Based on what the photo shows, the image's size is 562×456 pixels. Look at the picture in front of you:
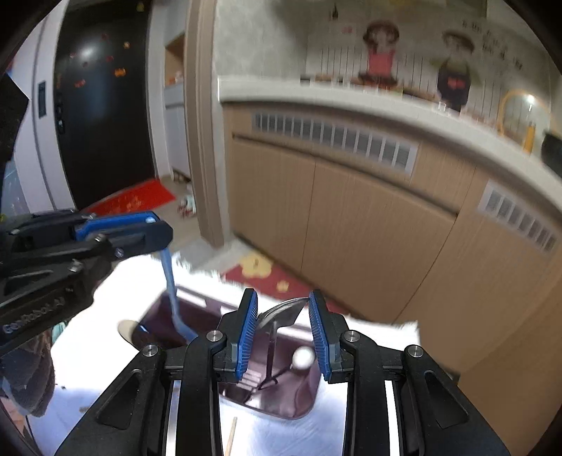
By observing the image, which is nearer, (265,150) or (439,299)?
(439,299)

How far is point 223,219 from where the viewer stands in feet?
3.714

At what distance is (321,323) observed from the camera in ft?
0.295

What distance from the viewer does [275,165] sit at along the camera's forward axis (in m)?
0.757

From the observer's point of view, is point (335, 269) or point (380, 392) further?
point (335, 269)

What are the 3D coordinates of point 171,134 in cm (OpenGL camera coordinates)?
(-102.5, 96.5, -165.1)

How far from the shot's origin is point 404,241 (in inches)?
20.93

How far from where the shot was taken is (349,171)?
1.864 ft

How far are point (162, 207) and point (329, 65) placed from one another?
156.9cm

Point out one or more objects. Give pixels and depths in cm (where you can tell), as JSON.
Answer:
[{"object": "white ball-topped utensil", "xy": [303, 357], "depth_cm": 17.7}, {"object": "blue utensil", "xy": [172, 287]}, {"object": "purple utensil bin", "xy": [197, 315], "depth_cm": 20.9}, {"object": "wooden stick", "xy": [231, 435]}]

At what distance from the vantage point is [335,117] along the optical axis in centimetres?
51.4

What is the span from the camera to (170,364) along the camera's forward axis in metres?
0.062

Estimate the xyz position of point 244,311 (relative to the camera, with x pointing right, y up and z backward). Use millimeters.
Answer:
(-17, -34, -96)

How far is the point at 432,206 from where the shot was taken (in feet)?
1.438

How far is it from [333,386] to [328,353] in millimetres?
222

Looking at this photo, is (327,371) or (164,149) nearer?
(327,371)

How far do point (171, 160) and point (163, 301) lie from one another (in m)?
2.111

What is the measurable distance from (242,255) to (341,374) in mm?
1126
